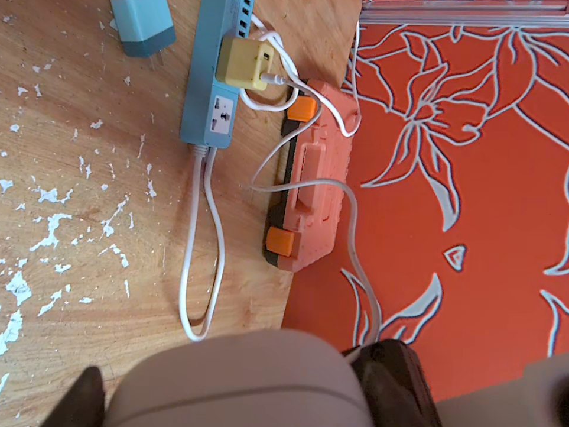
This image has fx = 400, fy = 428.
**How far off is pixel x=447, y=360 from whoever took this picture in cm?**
75.6 cm

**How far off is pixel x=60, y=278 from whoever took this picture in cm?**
29.5 cm

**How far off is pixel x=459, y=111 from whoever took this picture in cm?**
81.3 cm

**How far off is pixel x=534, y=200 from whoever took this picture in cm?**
74.9 cm

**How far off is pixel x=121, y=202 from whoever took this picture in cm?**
33.4 cm

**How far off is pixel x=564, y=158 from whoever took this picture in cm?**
74.5 cm

